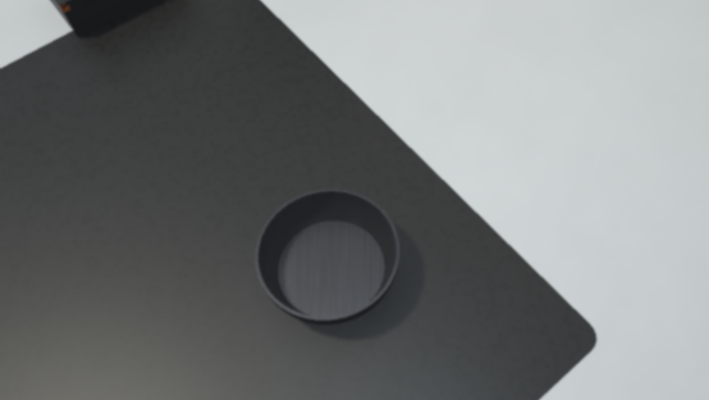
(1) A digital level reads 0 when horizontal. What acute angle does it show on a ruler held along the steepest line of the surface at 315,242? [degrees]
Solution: Around 0°
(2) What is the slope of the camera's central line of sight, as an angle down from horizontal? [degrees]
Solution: Around 60°
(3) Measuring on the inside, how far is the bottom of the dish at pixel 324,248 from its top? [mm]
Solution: Around 19 mm
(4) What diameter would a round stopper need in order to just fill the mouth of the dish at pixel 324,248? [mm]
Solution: Around 62 mm
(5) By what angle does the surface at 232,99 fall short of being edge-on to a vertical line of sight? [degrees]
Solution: Around 90°
